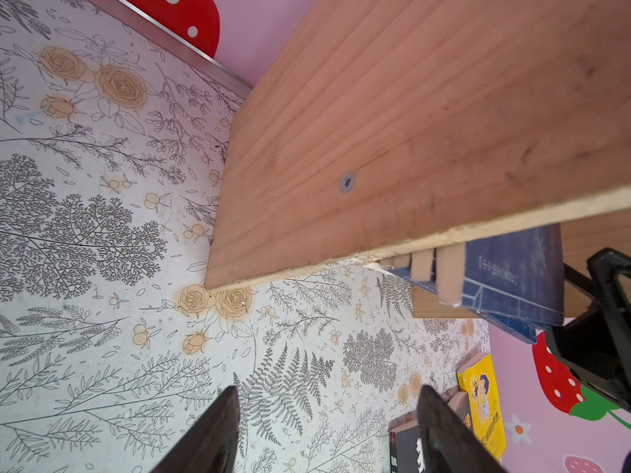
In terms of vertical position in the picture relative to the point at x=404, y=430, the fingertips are further up.
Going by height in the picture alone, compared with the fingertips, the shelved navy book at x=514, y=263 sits higher.
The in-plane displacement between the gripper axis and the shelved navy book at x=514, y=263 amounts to 9.1 centimetres right and 2.0 centimetres up.
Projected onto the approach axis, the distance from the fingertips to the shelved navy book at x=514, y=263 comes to 5.1 centimetres.
